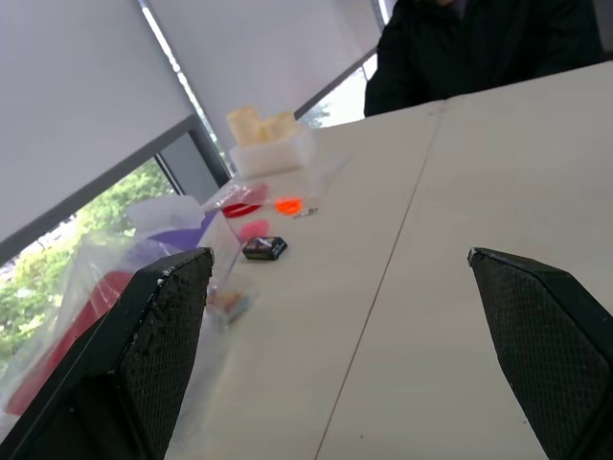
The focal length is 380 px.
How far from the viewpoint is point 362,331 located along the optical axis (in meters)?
0.302

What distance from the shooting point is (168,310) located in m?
0.072

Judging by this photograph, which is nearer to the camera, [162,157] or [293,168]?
[293,168]

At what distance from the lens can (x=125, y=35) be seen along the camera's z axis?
2.708 ft

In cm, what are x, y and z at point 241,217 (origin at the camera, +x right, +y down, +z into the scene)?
(-9.6, -2.2, 56.0)

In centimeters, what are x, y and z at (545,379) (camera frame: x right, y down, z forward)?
(4.6, 2.8, 7.1)

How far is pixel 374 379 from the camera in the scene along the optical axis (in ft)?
0.857

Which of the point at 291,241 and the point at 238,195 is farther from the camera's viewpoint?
the point at 238,195

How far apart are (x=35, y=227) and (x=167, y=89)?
1.393ft

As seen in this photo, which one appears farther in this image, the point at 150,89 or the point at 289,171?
the point at 150,89

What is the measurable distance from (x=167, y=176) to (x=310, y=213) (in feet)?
1.937

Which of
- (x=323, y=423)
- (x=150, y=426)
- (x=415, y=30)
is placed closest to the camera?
(x=150, y=426)

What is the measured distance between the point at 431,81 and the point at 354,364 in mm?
775

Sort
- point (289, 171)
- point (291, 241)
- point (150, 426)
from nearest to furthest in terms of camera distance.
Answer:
point (150, 426), point (291, 241), point (289, 171)

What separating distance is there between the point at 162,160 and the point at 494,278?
3.115 ft

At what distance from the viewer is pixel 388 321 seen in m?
0.299

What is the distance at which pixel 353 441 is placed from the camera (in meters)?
0.230

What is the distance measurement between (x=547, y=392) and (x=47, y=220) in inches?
33.43

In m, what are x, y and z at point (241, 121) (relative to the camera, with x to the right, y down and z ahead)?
(-0.106, -0.181, 0.619)

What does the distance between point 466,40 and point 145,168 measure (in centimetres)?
79.7

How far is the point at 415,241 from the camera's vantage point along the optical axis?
0.366m

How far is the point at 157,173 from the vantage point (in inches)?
36.57

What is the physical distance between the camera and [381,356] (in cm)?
27.5
